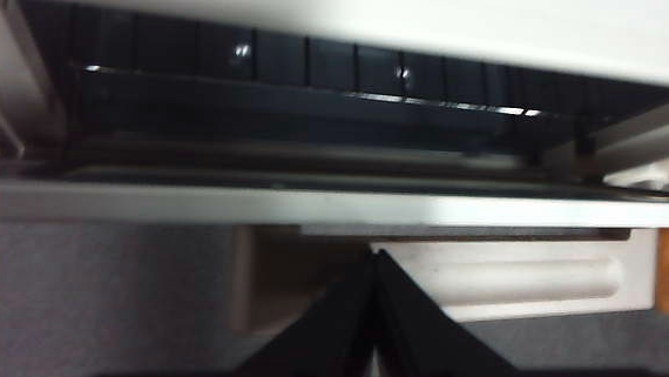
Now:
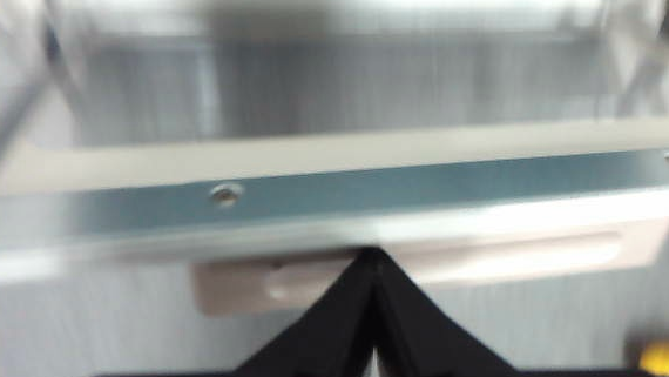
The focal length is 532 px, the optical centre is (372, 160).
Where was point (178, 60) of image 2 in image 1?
hidden
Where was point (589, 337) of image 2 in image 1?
out of view
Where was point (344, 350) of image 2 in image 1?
on the gripper
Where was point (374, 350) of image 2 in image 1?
on the gripper
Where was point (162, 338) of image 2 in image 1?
out of view
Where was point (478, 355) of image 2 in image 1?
on the gripper
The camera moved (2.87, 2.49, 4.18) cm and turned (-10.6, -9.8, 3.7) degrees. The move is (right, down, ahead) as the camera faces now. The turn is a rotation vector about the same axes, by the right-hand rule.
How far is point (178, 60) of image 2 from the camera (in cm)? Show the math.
Match in image 1: hidden, so can't triangulate
Estimated depth ≈ 25.9 cm
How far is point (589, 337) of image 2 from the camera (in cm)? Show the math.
Match in image 1: out of view, so can't triangulate
Estimated depth ≈ 28.7 cm
